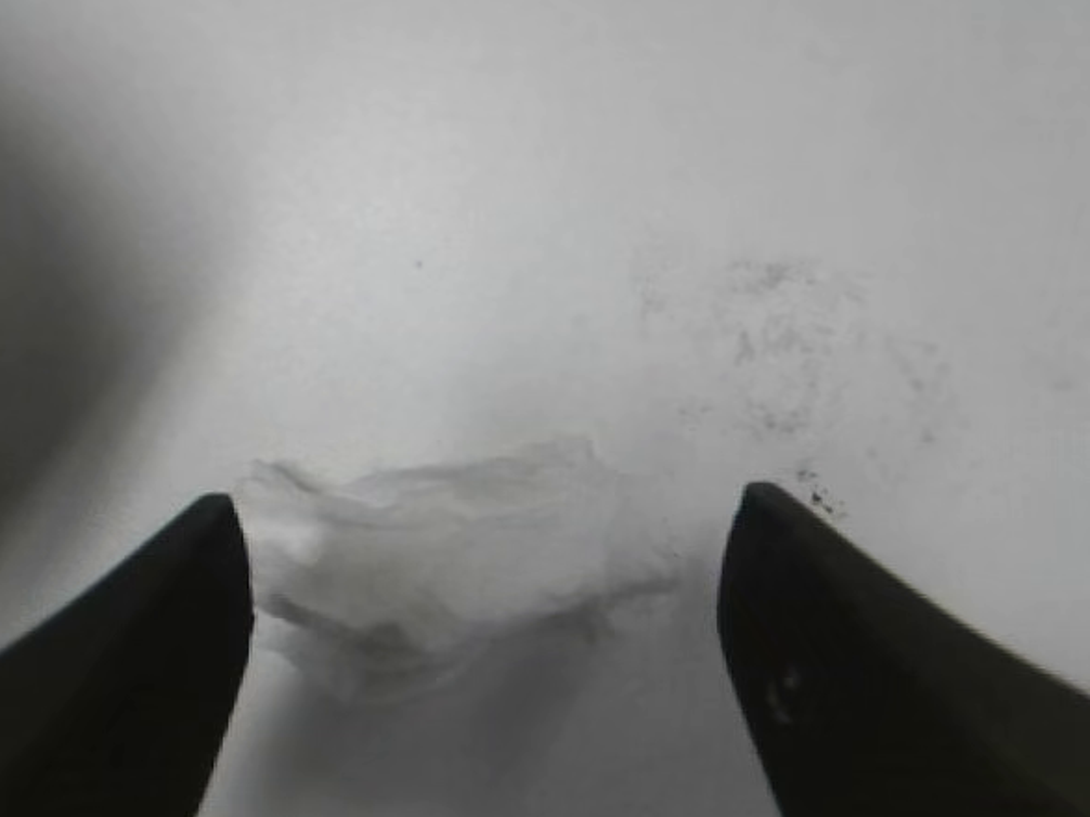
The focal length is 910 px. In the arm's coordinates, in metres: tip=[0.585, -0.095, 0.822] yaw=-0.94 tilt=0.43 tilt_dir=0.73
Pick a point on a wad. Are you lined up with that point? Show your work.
Wad: at (441, 559)
Where the gripper would land: (497, 520)
Offset right in the image ≈ -0.010 m
Offset up in the image ≈ -0.007 m
Image right, in the arm's axes = (cos(yaw), sin(yaw)) = (cos(-0.94), sin(-0.94)) = (0.590, -0.808)
Image up, in the arm's axes = (-sin(yaw), cos(yaw)) = (0.808, 0.590)
Move = offset right × image right + offset up × image up = -0.010 × (0.590, -0.808) + (-0.007) × (0.808, 0.590) = (-0.012, 0.004) m
Target = tip + move = (0.585, -0.095) + (-0.012, 0.004) = (0.573, -0.091) m
Distance to move = √((-0.012)² + 0.004²) = 0.013 m
Lined up (within 0.02 m)? 0.013 < 0.02, so yes
